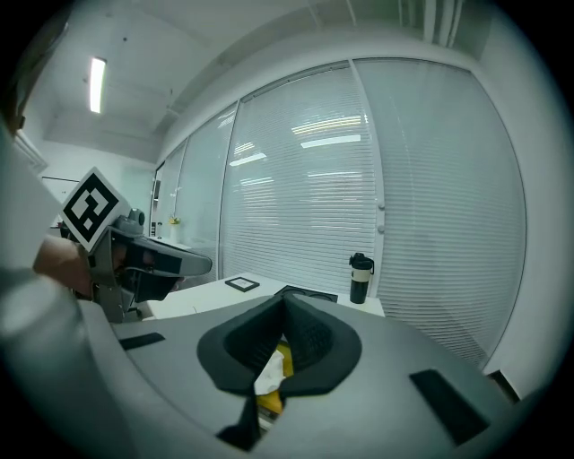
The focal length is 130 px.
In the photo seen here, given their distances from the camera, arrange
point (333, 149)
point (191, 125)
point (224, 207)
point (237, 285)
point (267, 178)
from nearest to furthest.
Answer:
point (237, 285), point (333, 149), point (267, 178), point (224, 207), point (191, 125)

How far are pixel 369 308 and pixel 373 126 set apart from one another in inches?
33.90

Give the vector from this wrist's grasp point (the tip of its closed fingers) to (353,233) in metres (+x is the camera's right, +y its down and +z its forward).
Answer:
(0.322, -0.020, 0.498)

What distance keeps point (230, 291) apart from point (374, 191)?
81.8cm

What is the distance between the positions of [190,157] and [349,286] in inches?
82.40

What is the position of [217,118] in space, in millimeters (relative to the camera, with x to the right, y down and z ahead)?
(-806, -1245, 1212)

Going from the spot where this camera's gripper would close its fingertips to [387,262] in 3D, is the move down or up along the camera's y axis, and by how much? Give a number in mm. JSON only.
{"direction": "down", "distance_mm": 110}

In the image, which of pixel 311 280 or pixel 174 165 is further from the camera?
pixel 174 165

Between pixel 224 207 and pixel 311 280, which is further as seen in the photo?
pixel 224 207

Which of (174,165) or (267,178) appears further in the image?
(174,165)

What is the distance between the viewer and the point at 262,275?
823 mm

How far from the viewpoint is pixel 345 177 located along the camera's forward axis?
62.8cm

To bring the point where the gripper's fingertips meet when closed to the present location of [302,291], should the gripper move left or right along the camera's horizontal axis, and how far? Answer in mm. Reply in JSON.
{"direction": "right", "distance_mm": 61}

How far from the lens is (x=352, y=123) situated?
60.5 cm

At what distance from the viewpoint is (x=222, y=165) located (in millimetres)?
1051

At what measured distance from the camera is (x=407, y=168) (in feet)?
1.602

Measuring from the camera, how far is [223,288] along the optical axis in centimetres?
57.9

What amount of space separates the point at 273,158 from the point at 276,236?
1.650 feet

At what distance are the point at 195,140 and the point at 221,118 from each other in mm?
531

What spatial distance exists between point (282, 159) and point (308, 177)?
0.227 metres

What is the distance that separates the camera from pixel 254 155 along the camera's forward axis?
2.953 feet

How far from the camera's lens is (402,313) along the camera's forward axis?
0.463 metres

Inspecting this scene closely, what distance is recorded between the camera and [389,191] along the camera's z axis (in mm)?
534

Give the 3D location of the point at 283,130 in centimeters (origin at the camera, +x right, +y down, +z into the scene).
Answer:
(-2.4, -65.0, 80.2)

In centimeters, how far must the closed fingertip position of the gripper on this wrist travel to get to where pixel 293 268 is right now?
65.2

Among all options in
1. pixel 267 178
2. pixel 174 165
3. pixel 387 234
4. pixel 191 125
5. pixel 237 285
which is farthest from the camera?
pixel 174 165

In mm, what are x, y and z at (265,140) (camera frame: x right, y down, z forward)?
(-160, -618, 867)
